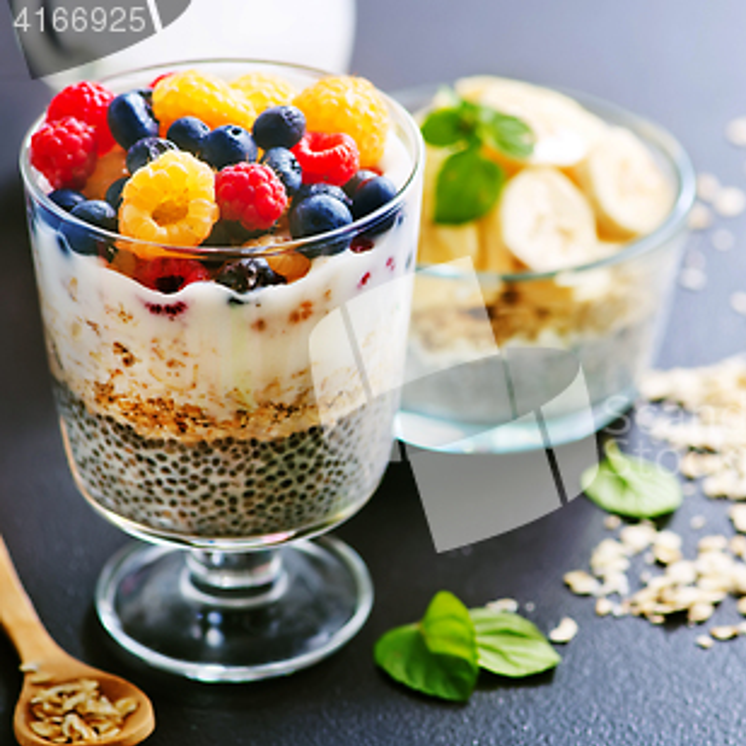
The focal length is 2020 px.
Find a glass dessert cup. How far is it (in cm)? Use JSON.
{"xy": [230, 423], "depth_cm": 46.0}
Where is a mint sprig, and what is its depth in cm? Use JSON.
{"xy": [462, 648], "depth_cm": 51.4}
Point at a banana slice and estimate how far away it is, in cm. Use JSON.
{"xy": [541, 117], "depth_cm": 60.6}
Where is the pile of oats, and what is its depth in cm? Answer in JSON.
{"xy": [78, 713], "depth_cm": 48.9}
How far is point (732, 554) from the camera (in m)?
0.56
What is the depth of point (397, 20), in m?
0.77
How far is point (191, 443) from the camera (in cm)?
46.3
